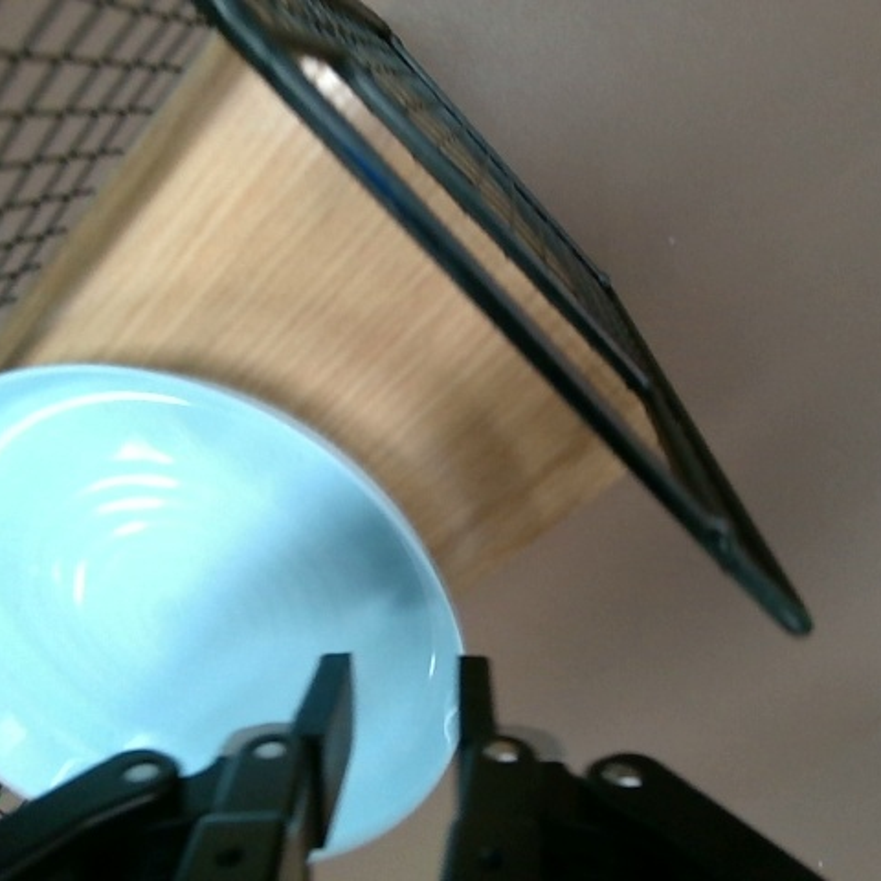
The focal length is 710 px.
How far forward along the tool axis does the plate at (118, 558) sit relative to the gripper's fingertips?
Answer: Roughly 5.9 cm ahead of the tips.
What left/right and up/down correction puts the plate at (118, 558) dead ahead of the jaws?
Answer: Adjust 9.4 cm to the left and 1.7 cm up.
